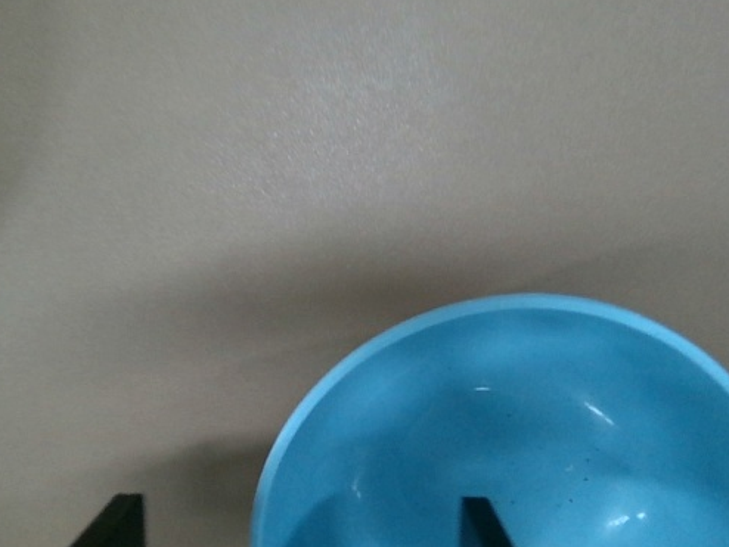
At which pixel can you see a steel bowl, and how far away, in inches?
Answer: I'd need a view that shows the steel bowl, and this one doesn't.
Need depth of the blue bowl at (555, 440) from the camera. Tell me briefly.
Answer: About 7.1in from the camera.
Depth of the point at (220, 270) from the viewer? Tell me briefly.
Answer: It's 7.0in away.
